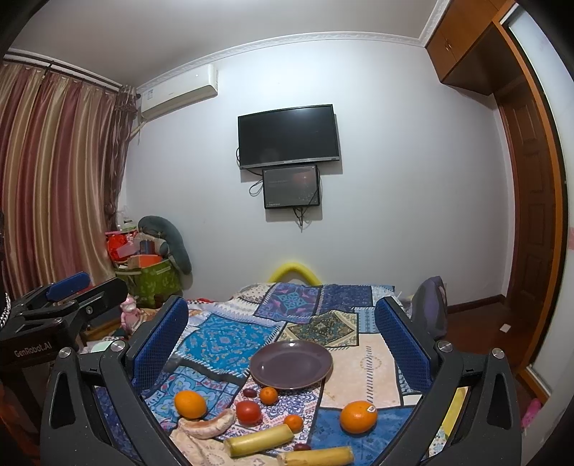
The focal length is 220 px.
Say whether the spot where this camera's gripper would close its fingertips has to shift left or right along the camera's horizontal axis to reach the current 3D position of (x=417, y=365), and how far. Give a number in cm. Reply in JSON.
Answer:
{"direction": "right", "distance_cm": 5.2}

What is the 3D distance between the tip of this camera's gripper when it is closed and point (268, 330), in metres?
0.58

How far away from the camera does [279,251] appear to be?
1.67m

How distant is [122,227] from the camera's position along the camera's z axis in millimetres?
1766

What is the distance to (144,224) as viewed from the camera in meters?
1.71

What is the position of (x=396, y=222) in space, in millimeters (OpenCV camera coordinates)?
(850, -115, 1465)

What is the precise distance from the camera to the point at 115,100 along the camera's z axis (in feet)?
4.83

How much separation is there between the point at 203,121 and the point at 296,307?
5.548 ft

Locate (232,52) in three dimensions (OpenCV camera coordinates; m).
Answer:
(-0.448, -1.720, 1.496)

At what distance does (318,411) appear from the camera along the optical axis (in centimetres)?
32.1

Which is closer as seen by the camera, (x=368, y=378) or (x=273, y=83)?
(x=368, y=378)

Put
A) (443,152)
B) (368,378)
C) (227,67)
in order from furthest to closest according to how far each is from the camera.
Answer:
(227,67)
(443,152)
(368,378)

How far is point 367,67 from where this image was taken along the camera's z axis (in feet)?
4.33

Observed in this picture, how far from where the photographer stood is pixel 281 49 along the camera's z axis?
56.18 inches

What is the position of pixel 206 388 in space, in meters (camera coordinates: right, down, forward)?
(-0.164, 0.333, 0.387)

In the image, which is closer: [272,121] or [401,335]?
[401,335]

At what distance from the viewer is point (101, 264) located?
1.38m

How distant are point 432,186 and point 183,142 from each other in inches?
82.57

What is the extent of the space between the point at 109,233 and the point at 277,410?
208.6 cm

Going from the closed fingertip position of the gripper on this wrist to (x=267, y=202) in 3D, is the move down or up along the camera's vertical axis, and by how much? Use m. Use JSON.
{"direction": "up", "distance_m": 0.287}

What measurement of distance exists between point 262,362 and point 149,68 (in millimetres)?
2561

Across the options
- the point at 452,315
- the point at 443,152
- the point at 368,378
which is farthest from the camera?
the point at 452,315

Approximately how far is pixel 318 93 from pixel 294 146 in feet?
1.70

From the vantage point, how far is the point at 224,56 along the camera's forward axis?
151.4 cm

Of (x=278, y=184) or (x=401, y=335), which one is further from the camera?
(x=278, y=184)

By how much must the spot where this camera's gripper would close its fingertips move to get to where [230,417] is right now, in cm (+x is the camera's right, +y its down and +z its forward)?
(-9.2, 28.7, 16.5)

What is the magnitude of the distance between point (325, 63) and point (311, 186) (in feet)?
3.63
